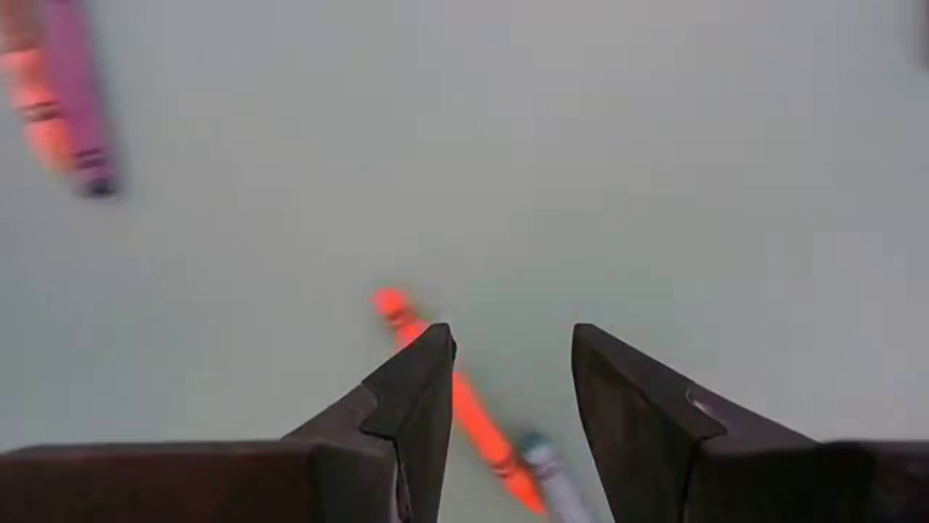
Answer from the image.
Q1. How far do I need to slide sideways to line up with the orange crayon at pixel (395,307)? No need to be exact. Spell it out.
A1. Left by three centimetres.

Q2. In this image, is the purple crayon at pixel (73,71) less than 40 centimetres from the tips of the fingers?
A2. Yes.

Q3. Forward gap along the approach axis between gripper tips and the orange crayon at pixel (395,307)? No need to be exact. Spell it out.
A3. Four centimetres.

